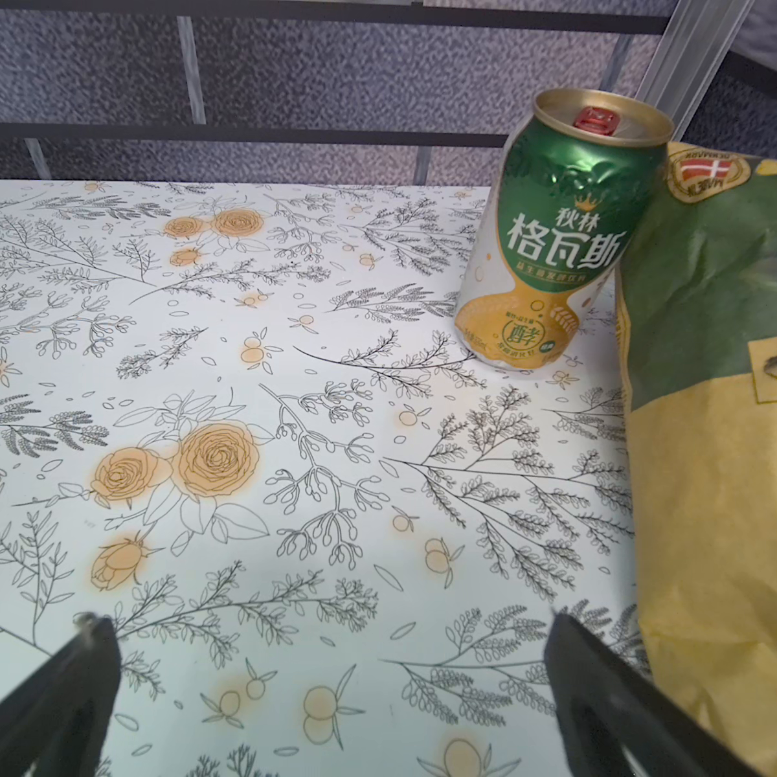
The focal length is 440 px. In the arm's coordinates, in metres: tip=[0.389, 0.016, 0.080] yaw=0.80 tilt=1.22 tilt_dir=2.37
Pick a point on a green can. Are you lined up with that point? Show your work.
Green can: pixel (586, 155)
Spot straight below the gripper: (323, 706)
Error right in the image ≈ 0.099 m
Error up in the image ≈ 0.153 m
Image right, in the arm's axes = (cos(yaw), sin(yaw)) = (cos(0.80), sin(0.80)) = (0.697, 0.717)
Image up, in the arm's axes = (-sin(yaw), cos(yaw)) = (-0.717, 0.697)
Move = error right × image right + error up × image up = 0.099 × (0.697, 0.717) + 0.153 × (-0.717, 0.697) = (-0.041, 0.178) m
New position = tip + move = (0.389, 0.016) + (-0.041, 0.178) = (0.348, 0.194) m
Length of the move = √((-0.041)² + 0.178²) = 0.183 m
Lined up (within 0.02 m)? 0.183 ≥ 0.02, so no
